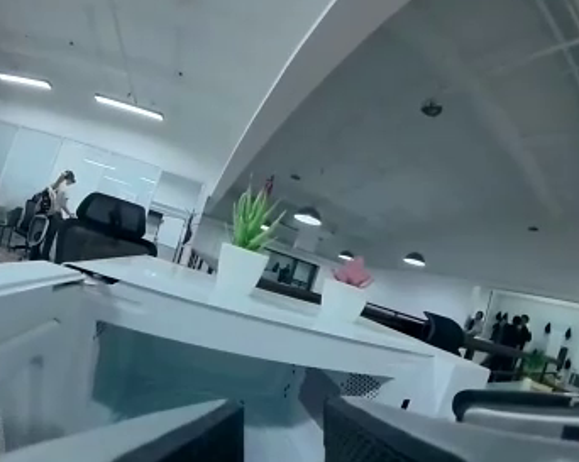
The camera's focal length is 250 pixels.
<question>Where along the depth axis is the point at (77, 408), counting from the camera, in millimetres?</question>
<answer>127 mm</answer>
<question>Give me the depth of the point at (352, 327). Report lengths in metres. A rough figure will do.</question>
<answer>0.26 m</answer>
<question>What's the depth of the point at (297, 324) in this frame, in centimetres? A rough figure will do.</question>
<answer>19 cm</answer>
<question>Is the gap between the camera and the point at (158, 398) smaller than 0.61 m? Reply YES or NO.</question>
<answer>YES</answer>
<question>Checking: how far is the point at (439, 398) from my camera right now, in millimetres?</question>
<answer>208 mm</answer>
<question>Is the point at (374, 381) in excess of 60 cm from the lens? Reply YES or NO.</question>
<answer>NO</answer>
